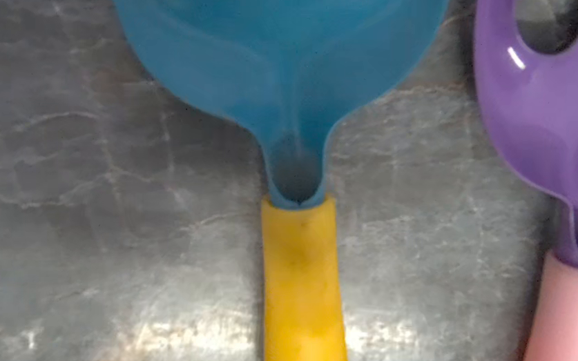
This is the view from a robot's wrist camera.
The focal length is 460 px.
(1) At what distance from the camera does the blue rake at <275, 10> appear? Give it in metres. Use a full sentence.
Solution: The distance between the lens and the blue rake at <275, 10> is 0.102 m.
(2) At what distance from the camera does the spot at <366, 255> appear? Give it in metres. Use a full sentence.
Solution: The distance between the lens and the spot at <366, 255> is 0.132 m.
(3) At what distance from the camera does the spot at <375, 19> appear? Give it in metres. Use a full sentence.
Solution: The distance between the lens and the spot at <375, 19> is 0.107 m.
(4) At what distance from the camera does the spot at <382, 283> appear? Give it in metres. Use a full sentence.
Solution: The distance between the lens and the spot at <382, 283> is 0.136 m.
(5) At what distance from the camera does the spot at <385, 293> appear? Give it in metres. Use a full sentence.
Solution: The distance between the lens and the spot at <385, 293> is 0.138 m.
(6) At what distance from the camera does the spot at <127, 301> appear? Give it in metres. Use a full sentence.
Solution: The distance between the lens and the spot at <127, 301> is 0.121 m.
